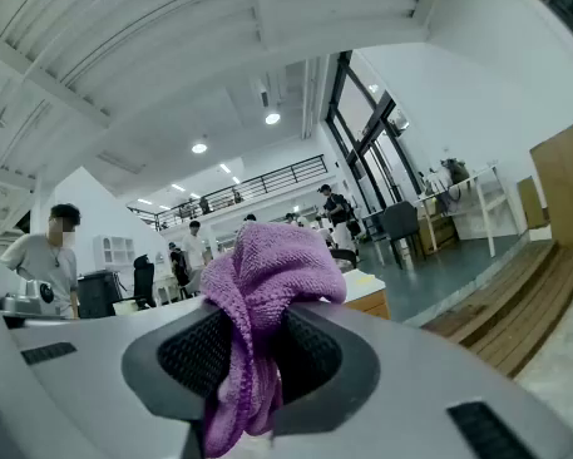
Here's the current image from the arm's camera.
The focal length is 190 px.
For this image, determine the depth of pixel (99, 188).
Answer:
Estimated at 3114 mm.
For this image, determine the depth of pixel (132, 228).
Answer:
Estimated at 4061 mm.
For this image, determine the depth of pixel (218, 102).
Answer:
Estimated at 4295 mm.
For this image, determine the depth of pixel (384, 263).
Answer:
Estimated at 2977 mm.
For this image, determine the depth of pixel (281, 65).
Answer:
Estimated at 1440 mm.
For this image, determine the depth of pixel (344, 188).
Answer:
Estimated at 6168 mm.
